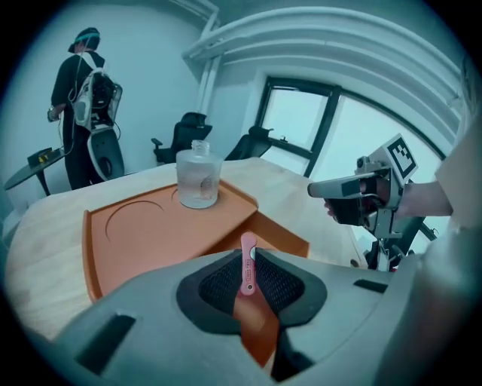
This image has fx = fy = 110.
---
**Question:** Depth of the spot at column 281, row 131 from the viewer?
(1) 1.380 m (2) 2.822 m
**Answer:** 1

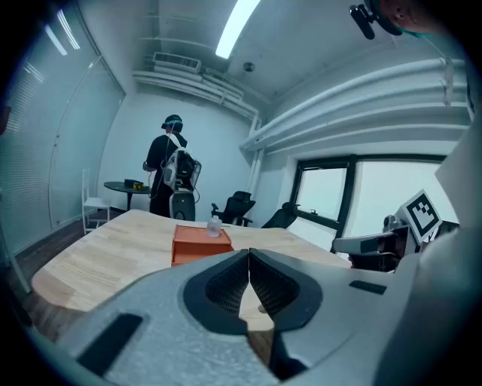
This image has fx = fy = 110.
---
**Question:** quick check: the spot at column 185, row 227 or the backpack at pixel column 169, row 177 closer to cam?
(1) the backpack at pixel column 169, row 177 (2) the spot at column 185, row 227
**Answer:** 2

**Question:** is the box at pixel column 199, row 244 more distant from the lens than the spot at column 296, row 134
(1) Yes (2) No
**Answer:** 2

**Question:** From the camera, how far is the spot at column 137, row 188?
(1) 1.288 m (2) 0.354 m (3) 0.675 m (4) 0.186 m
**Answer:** 1

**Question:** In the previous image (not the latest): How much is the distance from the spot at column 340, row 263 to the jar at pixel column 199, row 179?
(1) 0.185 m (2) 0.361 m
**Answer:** 2

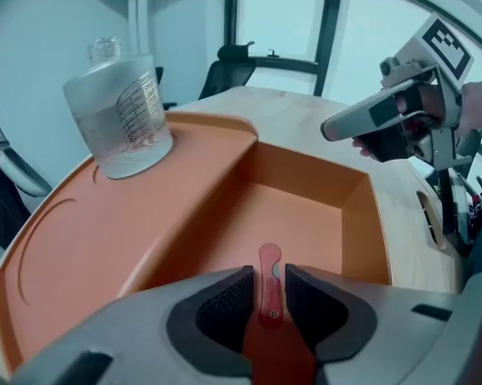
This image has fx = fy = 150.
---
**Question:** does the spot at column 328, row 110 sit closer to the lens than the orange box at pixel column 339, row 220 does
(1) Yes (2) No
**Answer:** 2

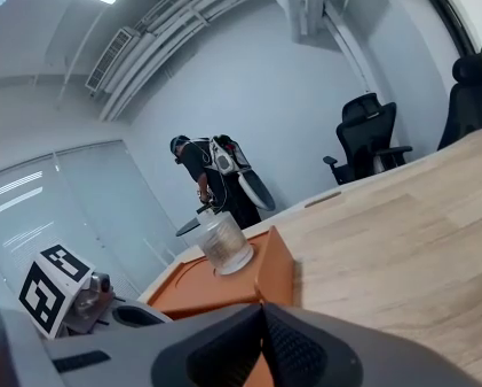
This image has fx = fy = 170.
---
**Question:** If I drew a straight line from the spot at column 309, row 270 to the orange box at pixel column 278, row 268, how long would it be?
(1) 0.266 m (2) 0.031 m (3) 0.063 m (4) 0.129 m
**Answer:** 3

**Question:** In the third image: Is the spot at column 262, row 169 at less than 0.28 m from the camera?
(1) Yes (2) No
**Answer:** 1

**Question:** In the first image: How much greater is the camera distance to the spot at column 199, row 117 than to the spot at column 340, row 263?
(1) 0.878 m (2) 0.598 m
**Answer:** 1

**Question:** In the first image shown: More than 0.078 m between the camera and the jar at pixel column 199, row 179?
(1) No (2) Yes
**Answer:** 2

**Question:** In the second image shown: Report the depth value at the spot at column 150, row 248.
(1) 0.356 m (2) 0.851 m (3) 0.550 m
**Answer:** 1

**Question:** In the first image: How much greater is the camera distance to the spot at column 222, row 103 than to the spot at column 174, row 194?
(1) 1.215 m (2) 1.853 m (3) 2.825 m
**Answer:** 1

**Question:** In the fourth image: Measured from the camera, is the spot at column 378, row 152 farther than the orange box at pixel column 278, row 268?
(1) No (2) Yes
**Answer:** 2

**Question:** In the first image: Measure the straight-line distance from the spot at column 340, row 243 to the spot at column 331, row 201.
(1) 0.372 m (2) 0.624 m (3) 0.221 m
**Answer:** 3

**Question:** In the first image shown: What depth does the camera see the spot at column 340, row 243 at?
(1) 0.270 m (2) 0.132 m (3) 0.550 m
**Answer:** 1

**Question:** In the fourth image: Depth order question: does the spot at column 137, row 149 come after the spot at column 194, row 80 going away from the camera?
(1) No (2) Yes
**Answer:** 2

